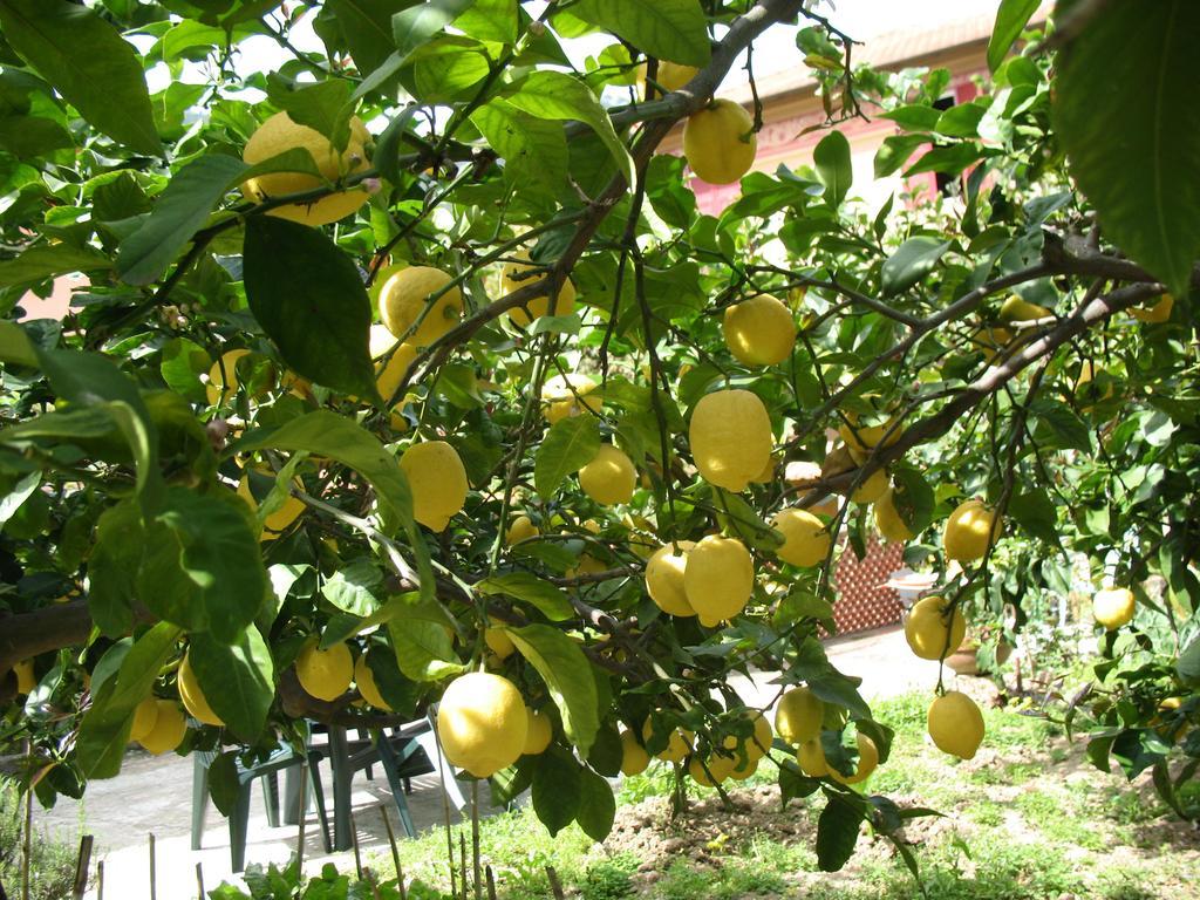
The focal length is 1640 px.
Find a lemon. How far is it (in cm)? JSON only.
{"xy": [299, 182], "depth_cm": 106.3}
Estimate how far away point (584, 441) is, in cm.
157.8
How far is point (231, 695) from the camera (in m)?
1.026
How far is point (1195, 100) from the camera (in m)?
0.623
